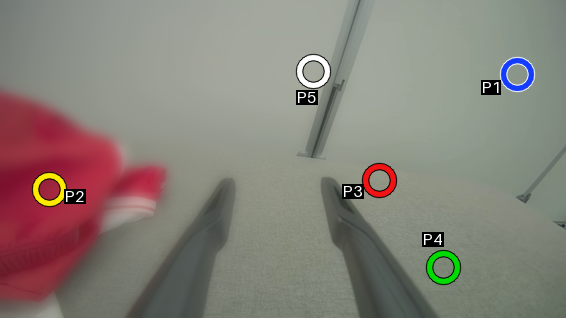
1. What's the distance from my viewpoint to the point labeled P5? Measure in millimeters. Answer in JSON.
{"estimate_mm": 654}
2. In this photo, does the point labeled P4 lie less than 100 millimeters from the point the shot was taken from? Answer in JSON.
{"estimate": false}
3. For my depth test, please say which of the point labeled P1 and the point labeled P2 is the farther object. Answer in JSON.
{"estimate": "point labeled P1"}
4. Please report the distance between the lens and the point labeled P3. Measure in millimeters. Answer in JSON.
{"estimate_mm": 427}
